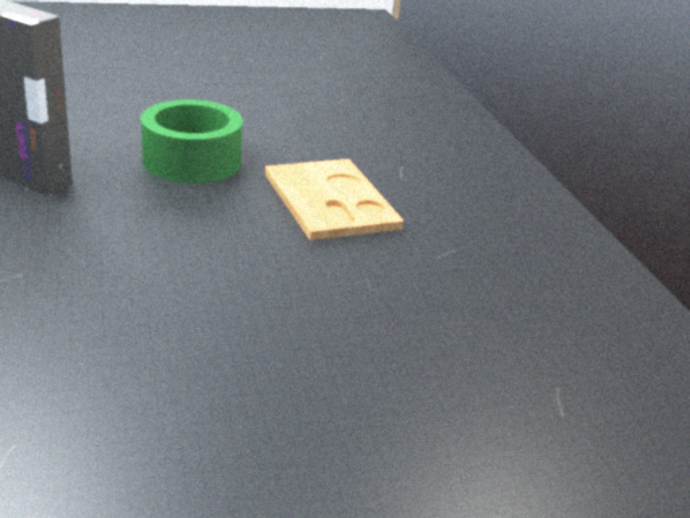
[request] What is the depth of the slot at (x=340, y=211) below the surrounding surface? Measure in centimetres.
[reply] 0.7
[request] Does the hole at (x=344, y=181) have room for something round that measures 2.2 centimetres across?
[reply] yes
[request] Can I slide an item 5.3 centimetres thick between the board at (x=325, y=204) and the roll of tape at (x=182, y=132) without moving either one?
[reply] no
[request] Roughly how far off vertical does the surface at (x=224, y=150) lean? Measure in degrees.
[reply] 0
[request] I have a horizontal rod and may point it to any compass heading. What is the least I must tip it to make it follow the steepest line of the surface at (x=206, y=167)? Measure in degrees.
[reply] 90
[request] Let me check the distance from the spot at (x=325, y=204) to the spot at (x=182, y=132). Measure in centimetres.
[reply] 15.8
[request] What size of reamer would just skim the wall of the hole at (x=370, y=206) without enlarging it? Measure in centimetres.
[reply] 2.9
